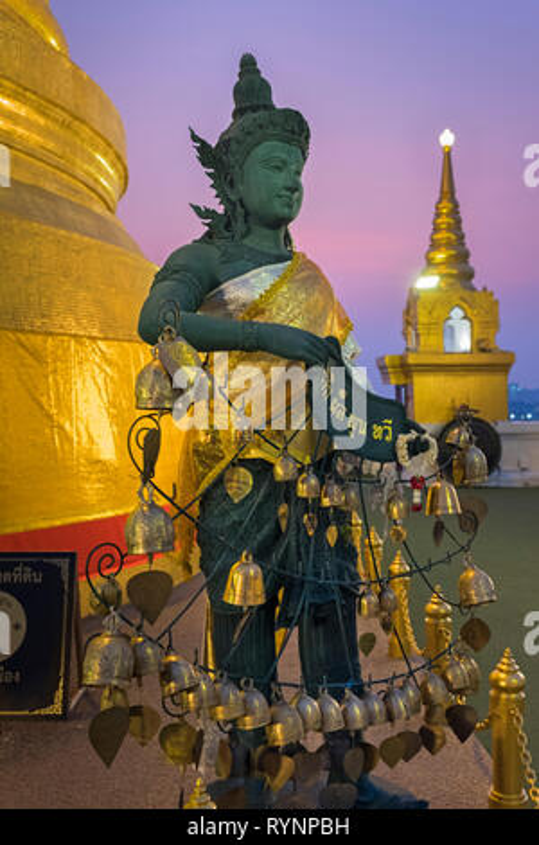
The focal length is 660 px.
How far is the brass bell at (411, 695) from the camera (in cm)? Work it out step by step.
Edges: (407, 676), (414, 715)
True size ≈ 9.5 cm
Size in the image = √((414 - 407)² + (715 - 676)²) = 40 px
Distance from the camera = focal length × true size / size in the image = 660 × 9.5 / 40 = 156.8 cm
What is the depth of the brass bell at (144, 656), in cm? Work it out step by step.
Edges: (139, 634), (142, 677)
True size ≈ 9.2 cm
Size in the image = √((142 - 139)² + (677 - 634)²) = 43 px
Distance from the camera = focal length × true size / size in the image = 660 × 9.2 / 43 = 141.2 cm
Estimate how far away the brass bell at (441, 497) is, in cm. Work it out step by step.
Edges: (441, 478), (441, 517)
True size ≈ 9.7 cm
Size in the image = 517 - 478 = 39 px
Distance from the camera = focal length × true size / size in the image = 660 × 9.7 / 39 = 164.2 cm
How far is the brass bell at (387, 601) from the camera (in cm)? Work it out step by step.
Edges: (387, 587), (387, 613)
True size ≈ 7.2 cm
Size in the image = 613 - 587 = 26 px
Distance from the camera = focal length × true size / size in the image = 660 × 7.2 / 26 = 182.8 cm
